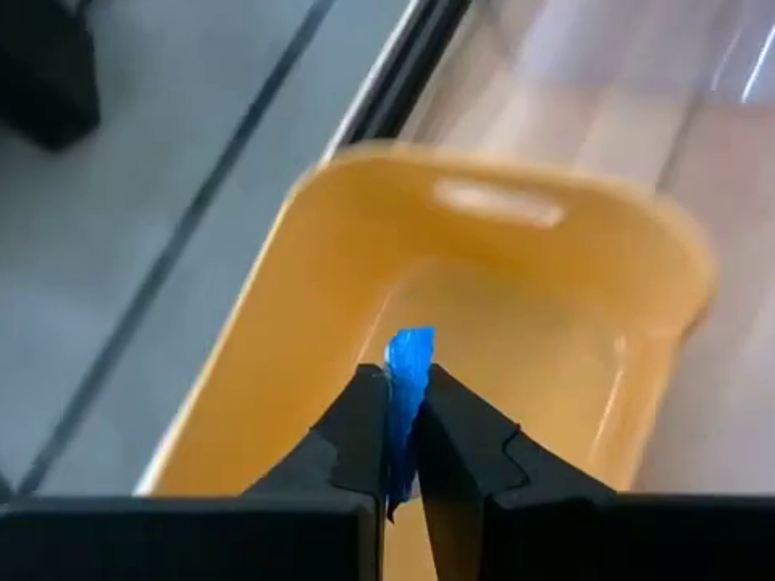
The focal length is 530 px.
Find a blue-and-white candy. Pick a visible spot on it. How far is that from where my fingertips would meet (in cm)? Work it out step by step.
Where the fingertips would meet: at (398, 386), depth ≈ 11.0 cm
Blue-and-white candy: at (406, 388), depth ≈ 9.2 cm
Ahead = object depth - fingertip depth = 9.2 - 11.0 = -1.8 cm
Right of the fingertips ≈ 0.0 cm
Down from the fingertips ≈ -0.3 cm
Total distance = √(ahead² + right² + down²) = √((-1.8)² + 0.0² + (-0.3)²) = 1.8 cm
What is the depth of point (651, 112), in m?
0.24
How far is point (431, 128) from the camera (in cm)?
28.4
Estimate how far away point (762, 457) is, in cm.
17.8
